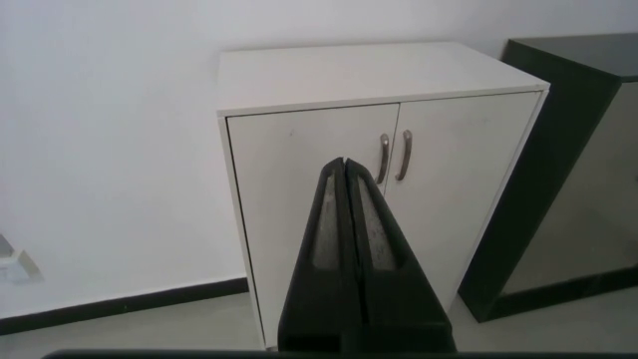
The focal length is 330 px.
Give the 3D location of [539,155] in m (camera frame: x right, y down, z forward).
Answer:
(0.476, -0.064, 0.686)

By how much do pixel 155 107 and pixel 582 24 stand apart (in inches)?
37.70

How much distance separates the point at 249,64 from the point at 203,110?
164 millimetres

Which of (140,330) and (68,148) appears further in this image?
(140,330)

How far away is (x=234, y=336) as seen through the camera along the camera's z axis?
896 millimetres

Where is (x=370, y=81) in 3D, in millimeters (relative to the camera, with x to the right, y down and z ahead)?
(80, -156, 488)

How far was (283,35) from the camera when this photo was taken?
0.599 meters

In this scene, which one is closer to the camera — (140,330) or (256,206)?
(256,206)

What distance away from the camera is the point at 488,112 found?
507 mm

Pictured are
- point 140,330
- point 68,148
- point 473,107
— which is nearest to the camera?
point 473,107

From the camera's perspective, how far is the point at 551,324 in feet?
3.196

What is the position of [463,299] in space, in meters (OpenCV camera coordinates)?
(0.456, 0.357, 1.006)

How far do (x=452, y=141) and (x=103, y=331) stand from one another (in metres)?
1.000

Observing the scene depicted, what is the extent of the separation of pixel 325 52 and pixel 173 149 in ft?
1.201

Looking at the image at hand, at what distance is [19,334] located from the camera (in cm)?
86.4

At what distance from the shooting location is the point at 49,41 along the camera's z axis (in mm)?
518

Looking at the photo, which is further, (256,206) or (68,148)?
(68,148)

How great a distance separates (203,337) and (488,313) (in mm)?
813

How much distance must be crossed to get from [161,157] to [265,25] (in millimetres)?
341

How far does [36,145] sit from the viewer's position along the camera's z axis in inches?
23.88

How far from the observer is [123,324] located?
898 mm

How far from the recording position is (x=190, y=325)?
91.0 centimetres

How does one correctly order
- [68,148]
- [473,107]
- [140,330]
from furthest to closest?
[140,330] > [68,148] > [473,107]
